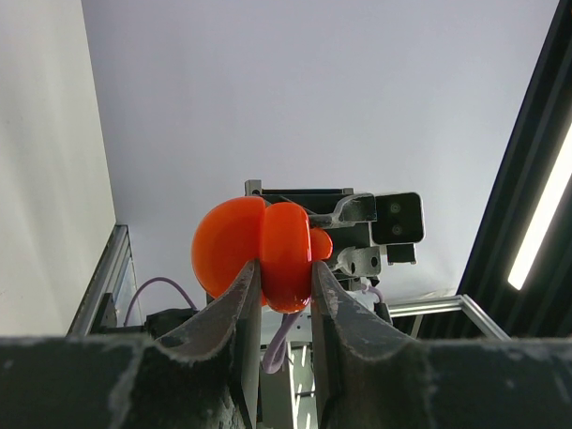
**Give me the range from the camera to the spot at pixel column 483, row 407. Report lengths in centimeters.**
3.0

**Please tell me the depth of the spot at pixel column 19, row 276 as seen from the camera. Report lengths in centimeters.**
33.6

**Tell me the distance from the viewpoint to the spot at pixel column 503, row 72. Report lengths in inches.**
32.1

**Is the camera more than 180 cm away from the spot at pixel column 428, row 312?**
No.

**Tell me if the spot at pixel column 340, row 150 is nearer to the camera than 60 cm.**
No.

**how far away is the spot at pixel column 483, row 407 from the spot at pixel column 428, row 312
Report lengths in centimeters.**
115.0

